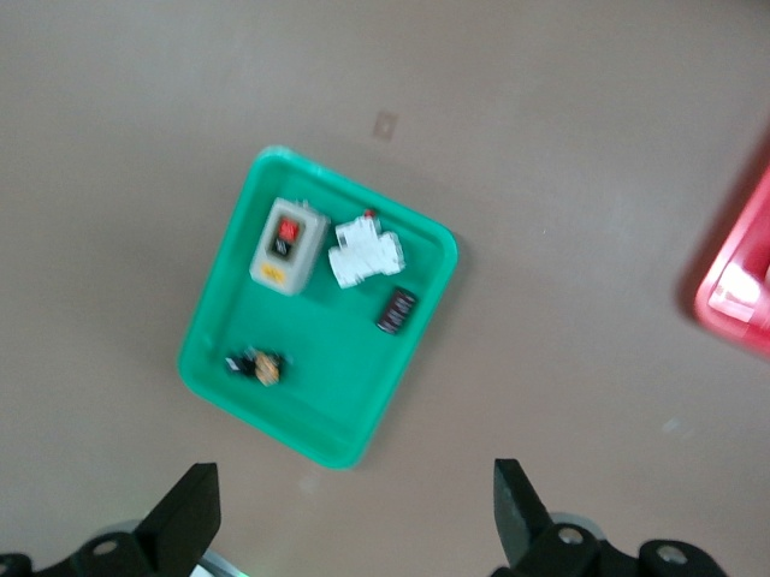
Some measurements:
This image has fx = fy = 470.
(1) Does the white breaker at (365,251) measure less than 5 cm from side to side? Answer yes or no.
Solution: no
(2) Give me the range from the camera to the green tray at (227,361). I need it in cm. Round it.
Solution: Somewhere near 59 cm.
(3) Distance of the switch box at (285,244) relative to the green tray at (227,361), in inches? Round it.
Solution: Best guess: 7 in.
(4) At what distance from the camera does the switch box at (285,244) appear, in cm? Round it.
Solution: About 52 cm from the camera.
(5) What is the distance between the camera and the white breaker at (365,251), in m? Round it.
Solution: Maybe 0.53 m.
